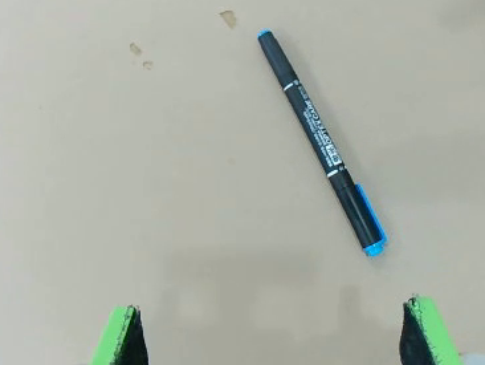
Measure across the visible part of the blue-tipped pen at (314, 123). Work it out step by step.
Physical size ≈ 13.2 cm
Endpoints: (268, 31), (380, 254)
Size in the image = sqrt((380 - 268)^2 + (254 - 31)^2) = 250 px
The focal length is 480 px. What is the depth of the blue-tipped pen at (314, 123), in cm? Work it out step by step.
Distance = focal length * physical size / size in the image = 480 * 13.2 / 250 = 25.3 cm
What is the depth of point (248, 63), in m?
0.261
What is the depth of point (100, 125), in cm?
27.0
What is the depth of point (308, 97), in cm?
24.7
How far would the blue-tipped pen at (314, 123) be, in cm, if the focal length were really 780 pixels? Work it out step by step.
Distance = focal length * physical size / size in the image = 780 * 13.2 / 250 = 41.2 cm
